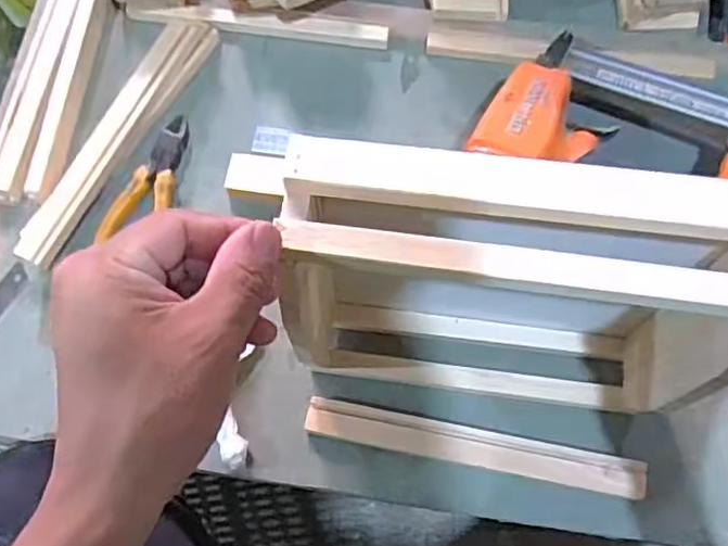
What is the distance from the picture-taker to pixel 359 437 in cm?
45.9

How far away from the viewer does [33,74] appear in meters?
0.556

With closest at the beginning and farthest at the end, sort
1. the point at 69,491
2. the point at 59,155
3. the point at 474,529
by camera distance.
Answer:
the point at 69,491, the point at 59,155, the point at 474,529

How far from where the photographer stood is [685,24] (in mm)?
578

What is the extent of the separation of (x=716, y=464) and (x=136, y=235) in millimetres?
404

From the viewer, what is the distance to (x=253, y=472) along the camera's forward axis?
0.454 metres

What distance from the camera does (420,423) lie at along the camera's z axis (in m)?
0.457

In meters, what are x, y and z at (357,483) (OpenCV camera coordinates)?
(-0.004, 0.146, 0.455)

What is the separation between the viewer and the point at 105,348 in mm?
244

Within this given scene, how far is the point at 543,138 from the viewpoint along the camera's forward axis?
46.8 cm

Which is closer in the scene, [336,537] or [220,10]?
[220,10]

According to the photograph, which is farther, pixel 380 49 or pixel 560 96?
pixel 380 49

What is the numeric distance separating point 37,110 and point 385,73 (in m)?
0.280

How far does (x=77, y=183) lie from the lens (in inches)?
20.30

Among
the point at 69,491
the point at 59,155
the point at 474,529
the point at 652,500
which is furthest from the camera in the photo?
the point at 474,529

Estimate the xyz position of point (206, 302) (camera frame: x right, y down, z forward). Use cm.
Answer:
(-6.0, 1.2, 25.9)

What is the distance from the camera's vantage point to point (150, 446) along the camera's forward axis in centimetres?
24.1

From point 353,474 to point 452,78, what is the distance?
1.078 feet

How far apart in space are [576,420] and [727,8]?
363 mm

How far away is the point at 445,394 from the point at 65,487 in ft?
0.958

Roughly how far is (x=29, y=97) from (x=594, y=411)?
493 mm

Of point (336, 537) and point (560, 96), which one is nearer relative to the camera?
point (560, 96)

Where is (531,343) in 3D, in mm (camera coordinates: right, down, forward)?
(120, 52, 484)
